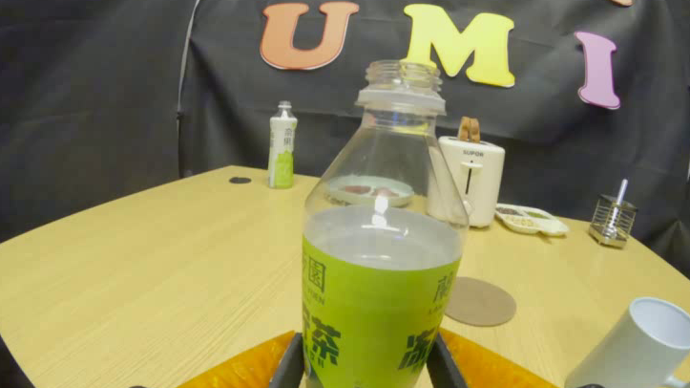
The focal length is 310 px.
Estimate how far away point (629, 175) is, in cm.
72.4
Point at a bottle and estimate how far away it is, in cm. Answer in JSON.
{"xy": [384, 227], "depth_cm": 9.4}
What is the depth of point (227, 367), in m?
0.099
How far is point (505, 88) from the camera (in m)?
0.738
